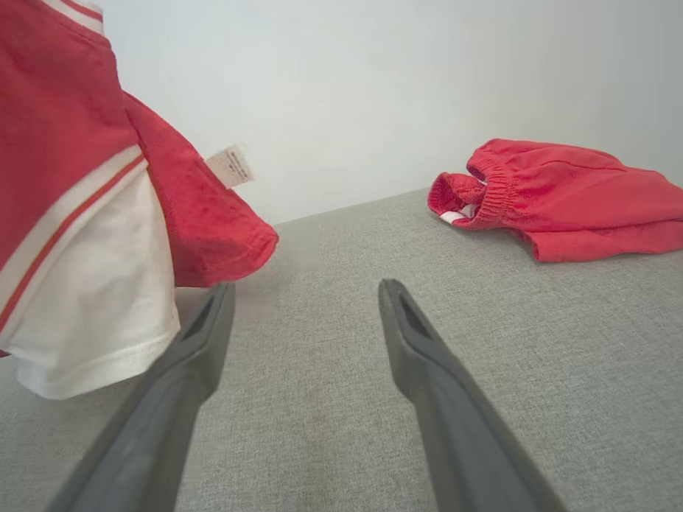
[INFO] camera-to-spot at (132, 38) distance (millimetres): 509
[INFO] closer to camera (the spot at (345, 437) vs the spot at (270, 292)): spot at (345, 437)
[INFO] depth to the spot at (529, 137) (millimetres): 617
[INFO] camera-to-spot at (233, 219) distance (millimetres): 264
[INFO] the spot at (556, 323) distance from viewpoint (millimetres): 226
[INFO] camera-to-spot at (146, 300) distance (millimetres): 214
